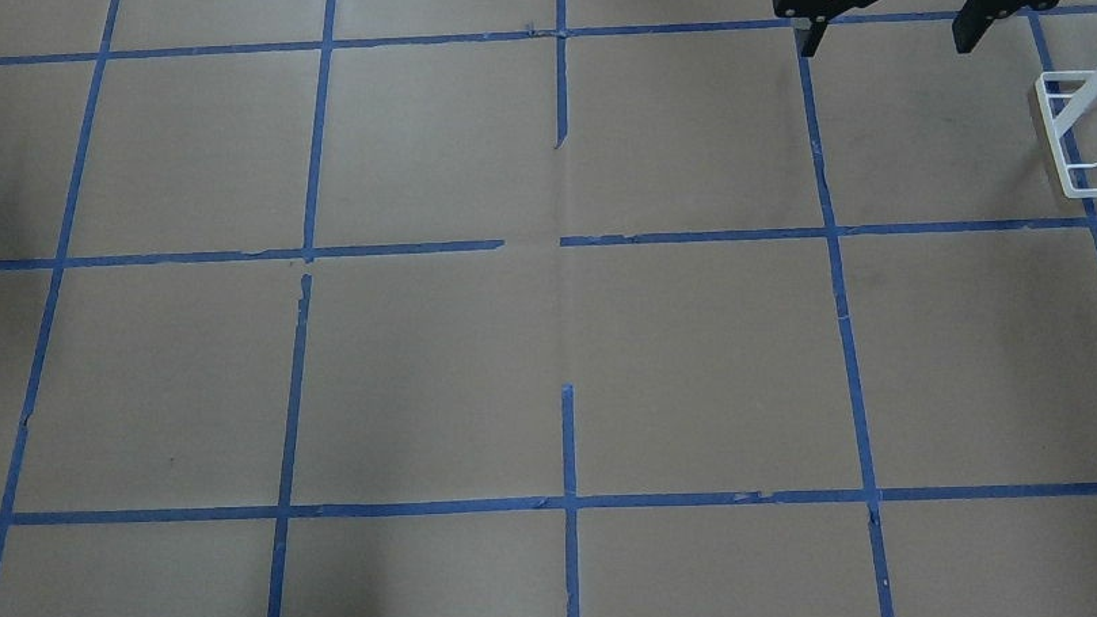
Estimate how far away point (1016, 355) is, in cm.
81.6
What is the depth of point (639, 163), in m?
0.911
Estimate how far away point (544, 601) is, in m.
0.753
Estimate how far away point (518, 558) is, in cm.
76.9
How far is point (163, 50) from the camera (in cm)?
100.2
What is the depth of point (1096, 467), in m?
0.773
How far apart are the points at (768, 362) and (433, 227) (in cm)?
33.2
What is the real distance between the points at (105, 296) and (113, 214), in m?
0.088
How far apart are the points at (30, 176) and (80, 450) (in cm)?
29.7
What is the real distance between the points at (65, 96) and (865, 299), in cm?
82.3
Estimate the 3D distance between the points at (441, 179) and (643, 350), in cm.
25.7
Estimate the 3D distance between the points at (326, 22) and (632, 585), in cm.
64.2
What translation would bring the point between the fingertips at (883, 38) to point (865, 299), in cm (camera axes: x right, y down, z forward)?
8.5, 16.7, 28.1
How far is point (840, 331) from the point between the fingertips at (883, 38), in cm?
33.9
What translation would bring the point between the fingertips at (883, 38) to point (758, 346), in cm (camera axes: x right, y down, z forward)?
-1.2, 20.8, 27.2
